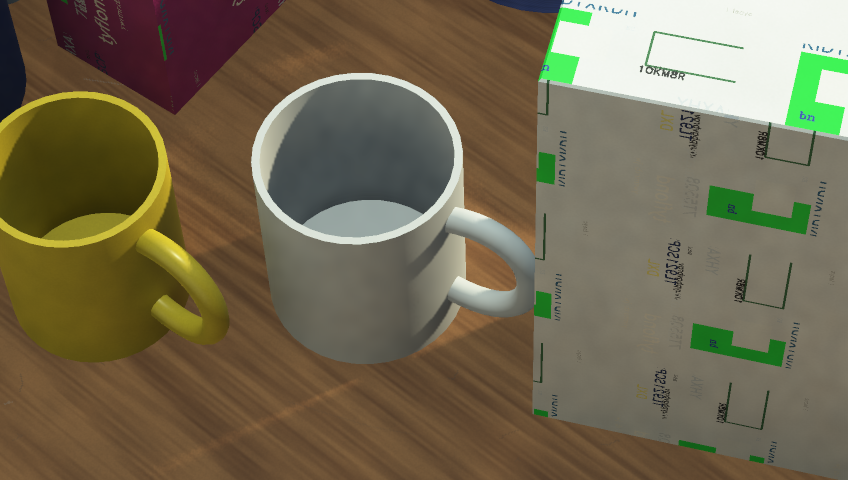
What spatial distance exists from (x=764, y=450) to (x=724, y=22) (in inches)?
7.94

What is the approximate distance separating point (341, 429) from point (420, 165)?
0.350 feet

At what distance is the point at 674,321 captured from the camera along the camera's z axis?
82.3 centimetres

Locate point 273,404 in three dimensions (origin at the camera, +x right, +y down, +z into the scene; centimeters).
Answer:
(-5.7, 6.2, 90.8)

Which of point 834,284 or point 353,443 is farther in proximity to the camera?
point 353,443

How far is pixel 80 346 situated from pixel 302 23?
18.4 centimetres

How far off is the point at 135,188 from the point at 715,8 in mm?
283

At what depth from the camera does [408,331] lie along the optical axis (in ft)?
2.967

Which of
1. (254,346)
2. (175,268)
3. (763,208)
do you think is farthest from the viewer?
(254,346)

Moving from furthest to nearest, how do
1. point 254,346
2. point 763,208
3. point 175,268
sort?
point 254,346
point 175,268
point 763,208

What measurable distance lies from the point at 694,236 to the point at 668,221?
0.034ft

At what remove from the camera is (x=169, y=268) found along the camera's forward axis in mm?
864

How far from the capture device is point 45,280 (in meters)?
0.875

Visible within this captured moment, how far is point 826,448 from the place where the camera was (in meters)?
0.866

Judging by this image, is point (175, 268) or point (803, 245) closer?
point (803, 245)

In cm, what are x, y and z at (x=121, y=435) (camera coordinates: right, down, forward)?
(-11.4, 7.4, 90.3)

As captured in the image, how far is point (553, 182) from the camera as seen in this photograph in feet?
2.539

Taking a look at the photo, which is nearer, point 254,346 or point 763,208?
point 763,208

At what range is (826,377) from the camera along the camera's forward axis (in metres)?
0.827

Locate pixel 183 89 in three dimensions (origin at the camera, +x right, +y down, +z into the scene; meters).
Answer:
(-0.098, -0.062, 0.980)

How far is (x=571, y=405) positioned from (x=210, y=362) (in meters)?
0.141

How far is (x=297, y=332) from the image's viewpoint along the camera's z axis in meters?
0.918

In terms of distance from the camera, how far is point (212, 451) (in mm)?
898
